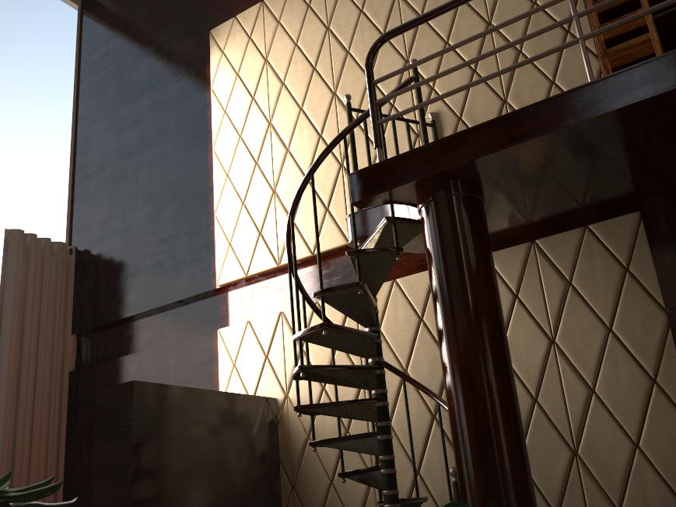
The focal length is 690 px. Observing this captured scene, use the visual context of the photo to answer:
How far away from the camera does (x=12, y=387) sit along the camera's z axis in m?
5.51

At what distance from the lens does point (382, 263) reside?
352 cm

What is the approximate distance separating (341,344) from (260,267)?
1.63 m

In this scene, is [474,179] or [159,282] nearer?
[474,179]

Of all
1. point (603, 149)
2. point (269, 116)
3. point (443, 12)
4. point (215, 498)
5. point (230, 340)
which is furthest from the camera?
point (269, 116)

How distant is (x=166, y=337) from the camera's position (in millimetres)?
5533

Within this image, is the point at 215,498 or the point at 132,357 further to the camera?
the point at 132,357

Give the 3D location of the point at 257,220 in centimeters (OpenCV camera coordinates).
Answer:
(-60, -25, 516)

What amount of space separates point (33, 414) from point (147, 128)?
8.62ft

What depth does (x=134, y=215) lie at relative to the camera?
6037mm

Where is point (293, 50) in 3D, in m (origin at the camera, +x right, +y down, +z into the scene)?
(-0.35, -1.59, 5.41)

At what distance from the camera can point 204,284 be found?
5346mm

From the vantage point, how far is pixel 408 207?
3.70 m

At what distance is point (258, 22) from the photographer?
18.8 ft

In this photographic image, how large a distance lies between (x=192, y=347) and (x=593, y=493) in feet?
9.98

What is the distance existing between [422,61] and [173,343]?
10.1 feet

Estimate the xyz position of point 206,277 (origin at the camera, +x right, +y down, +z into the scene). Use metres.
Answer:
(-1.02, 0.18, 5.35)

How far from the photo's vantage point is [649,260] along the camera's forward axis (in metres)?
3.55

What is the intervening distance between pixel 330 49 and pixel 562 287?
258 cm

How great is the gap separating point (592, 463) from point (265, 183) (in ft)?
9.80

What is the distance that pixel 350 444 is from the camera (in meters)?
3.59

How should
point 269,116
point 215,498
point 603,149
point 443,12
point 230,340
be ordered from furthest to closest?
point 269,116
point 230,340
point 215,498
point 443,12
point 603,149

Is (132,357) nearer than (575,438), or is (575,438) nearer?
(575,438)
